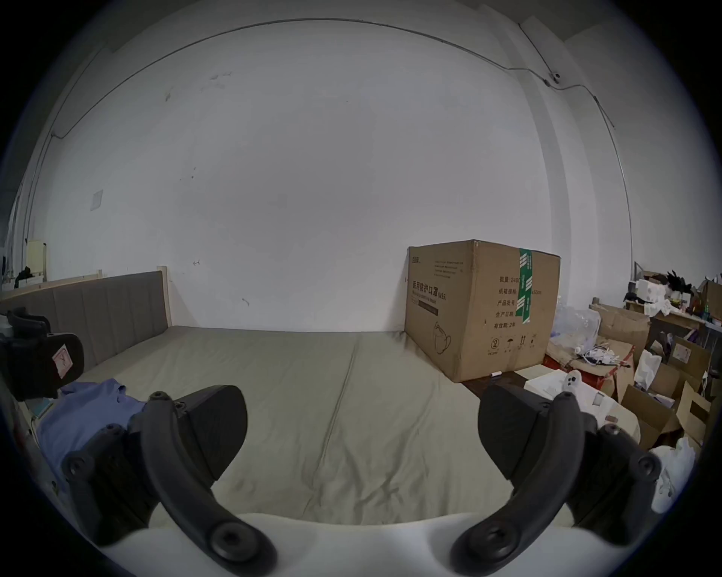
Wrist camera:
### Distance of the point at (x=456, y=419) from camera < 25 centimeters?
no

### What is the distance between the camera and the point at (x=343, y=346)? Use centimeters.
97 centimeters

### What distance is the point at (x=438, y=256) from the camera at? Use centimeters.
85 centimeters

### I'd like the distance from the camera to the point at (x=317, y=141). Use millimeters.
1017 millimeters

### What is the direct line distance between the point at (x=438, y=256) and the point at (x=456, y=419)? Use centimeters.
62 centimeters

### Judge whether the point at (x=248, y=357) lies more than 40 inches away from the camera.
no

